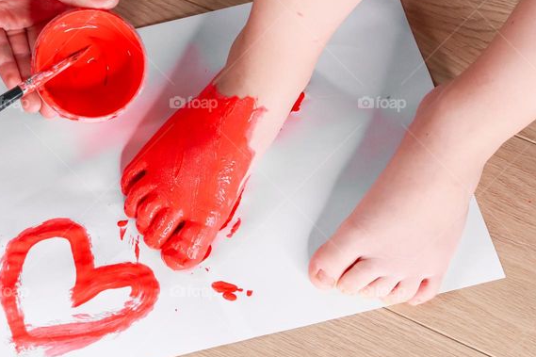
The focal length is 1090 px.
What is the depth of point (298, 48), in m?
0.570
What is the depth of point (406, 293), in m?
0.619
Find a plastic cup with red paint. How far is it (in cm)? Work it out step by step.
Pixel: (96, 66)
Edges: (70, 10), (111, 117)
Apparent span = sqrt((111 - 70)^2 + (117 - 10)^2) = 115 px
Physical span: about 6.5 cm
Depth = focal length * physical span / apparent span = 1090 * 6.5 / 115 = 61.6 cm
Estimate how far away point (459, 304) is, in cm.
62.8
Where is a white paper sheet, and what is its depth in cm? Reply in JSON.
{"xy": [270, 202], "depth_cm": 63.7}
